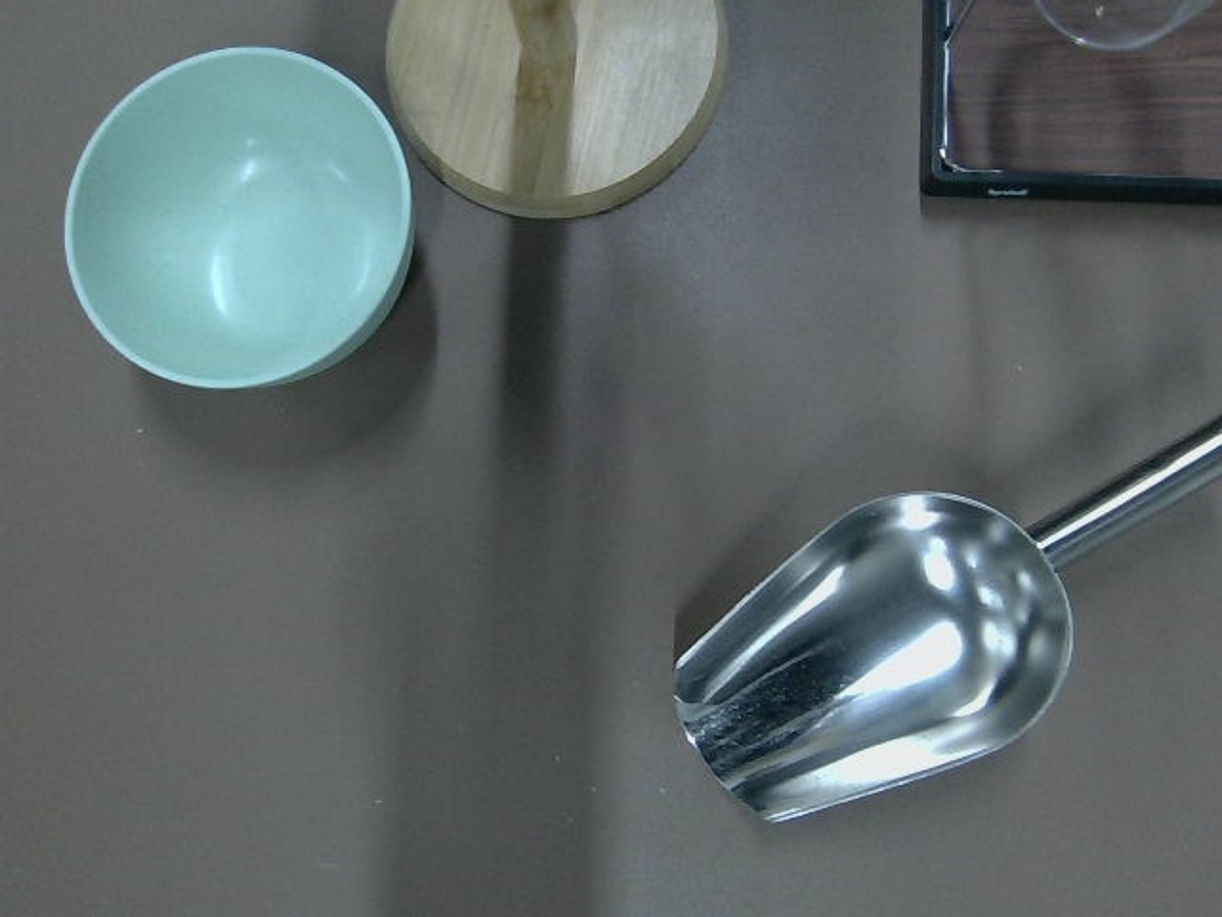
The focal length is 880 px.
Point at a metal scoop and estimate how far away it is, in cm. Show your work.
Location: (879, 652)
Endpoints: (922, 492), (1010, 741)
Span in pixels = √((1010 − 922)² + (741 − 492)²) = 264 px
Real span ≈ 9.4 cm
Distance = focal length × real span ÷ span in pixels = 880 × 9.4 ÷ 264 = 31.3 cm
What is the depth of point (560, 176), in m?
0.376
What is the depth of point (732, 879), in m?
0.347
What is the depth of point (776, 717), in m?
0.341
